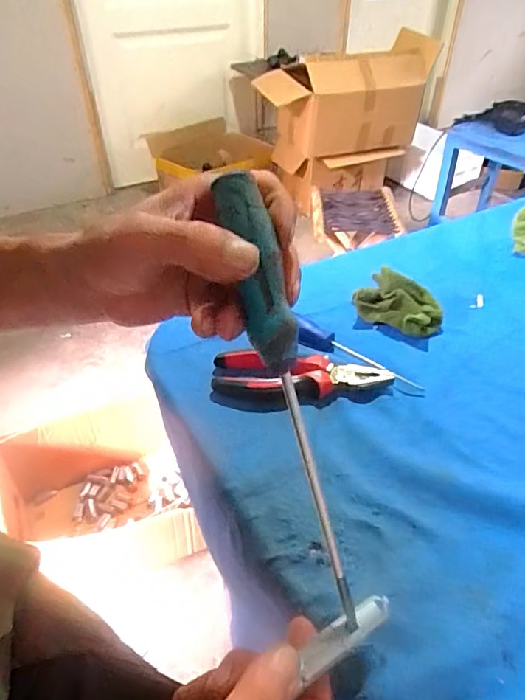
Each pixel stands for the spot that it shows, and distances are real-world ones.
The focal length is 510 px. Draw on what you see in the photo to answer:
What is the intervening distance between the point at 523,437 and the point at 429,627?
19.4 centimetres

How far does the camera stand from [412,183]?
2247 millimetres

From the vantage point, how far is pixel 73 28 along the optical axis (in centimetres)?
200.2

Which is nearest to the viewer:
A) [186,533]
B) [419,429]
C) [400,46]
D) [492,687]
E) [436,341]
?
[492,687]

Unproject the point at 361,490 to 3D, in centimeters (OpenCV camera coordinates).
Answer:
(7.6, 10.8, 37.3)

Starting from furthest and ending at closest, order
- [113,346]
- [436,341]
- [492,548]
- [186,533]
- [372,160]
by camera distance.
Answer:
1. [372,160]
2. [113,346]
3. [186,533]
4. [436,341]
5. [492,548]

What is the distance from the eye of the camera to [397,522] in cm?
35.2

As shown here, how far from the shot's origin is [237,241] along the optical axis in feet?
0.858

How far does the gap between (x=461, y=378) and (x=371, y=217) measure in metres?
1.182

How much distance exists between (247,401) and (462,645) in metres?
0.245

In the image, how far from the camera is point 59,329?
1550 millimetres

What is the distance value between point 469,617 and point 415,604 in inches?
1.30

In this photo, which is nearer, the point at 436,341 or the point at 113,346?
the point at 436,341

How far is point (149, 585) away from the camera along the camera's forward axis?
3.229 ft

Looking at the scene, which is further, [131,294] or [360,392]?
[360,392]

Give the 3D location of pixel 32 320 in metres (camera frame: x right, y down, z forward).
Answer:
(-0.151, -0.018, 0.348)

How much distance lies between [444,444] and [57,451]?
931mm

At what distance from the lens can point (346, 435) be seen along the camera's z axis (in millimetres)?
416

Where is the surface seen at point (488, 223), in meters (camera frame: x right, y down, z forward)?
(0.319, -0.174, 0.705)

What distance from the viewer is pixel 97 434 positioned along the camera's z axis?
1117 mm

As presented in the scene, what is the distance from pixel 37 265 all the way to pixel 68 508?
0.879 metres

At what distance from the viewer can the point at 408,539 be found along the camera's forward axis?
1.120ft

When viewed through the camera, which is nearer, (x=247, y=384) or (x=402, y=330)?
(x=247, y=384)
